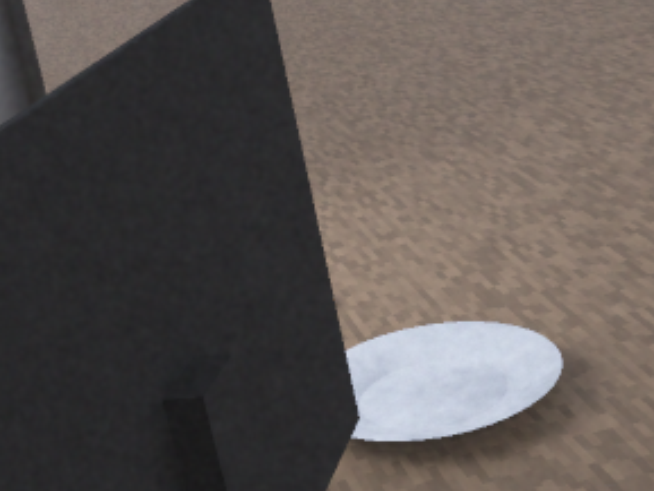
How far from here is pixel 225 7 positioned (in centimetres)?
92.5

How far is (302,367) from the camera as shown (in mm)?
1007

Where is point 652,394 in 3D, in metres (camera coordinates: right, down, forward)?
(0.288, 0.133, 1.258)

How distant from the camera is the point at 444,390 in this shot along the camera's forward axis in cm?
133.5

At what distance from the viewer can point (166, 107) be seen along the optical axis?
2.676ft

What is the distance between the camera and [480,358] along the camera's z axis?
1.381 m

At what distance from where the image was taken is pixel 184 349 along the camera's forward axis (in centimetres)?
80.7

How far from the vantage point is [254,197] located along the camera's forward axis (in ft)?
3.101

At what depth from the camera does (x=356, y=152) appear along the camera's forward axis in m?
2.175

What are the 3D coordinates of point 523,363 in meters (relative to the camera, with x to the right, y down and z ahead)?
(0.187, 0.112, 1.342)

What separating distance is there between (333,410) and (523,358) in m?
0.335
